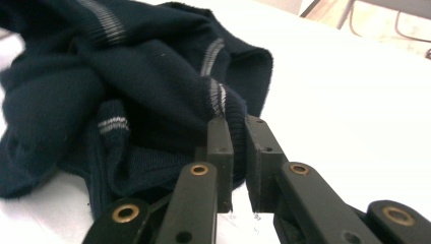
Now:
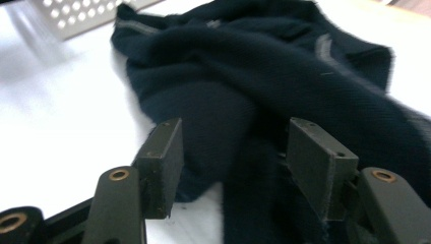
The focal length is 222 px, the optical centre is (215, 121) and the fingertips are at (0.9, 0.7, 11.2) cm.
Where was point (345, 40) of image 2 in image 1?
[232, 41]
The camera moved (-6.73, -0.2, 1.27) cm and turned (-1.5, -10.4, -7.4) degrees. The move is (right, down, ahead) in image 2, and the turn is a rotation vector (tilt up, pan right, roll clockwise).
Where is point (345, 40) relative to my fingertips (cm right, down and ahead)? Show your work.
Match in image 1: (232, 41)
Lens distortion: small
Corrected for the turn = (232, 41) rotated by (1.5, 10.4, 7.4) degrees = (285, 37)
Shift in x = 285 - 345 = -60 px
Pixels from centre = 285 - 215 = 70 px
Depth = (focal length * move right - pixels from centre * move ahead) / shift = (222 * (-6.73) - 70 * 1.27) / (-60) = (-1494.06 - 88.9) / (-60) = -1582.96 / (-60) = 26.4 cm
Right of the camera ≈ 15.7 cm
Down from the camera ≈ -9.8 cm
From the fingertips = (right, down, depth) - fingertips = (15.7, -9.8, 26.4) - (0.9, 0.7, 11.2) = (14.8, -10.5, 15.2) cm
Would the fingertips close on that exact spot? no
